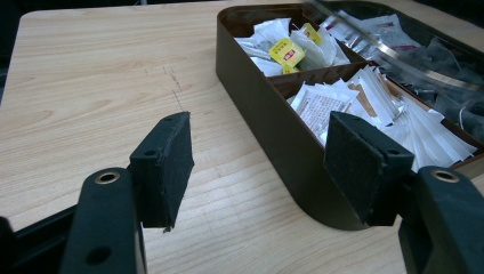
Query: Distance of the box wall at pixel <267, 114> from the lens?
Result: About 0.194 meters.
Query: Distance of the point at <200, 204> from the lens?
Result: About 0.178 meters.
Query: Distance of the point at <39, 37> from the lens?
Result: About 0.312 meters.
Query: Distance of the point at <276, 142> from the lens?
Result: About 0.191 meters.
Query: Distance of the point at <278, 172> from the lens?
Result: About 0.201 meters.
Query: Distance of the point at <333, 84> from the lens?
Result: About 0.228 meters.
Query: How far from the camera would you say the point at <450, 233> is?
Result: About 0.050 meters.
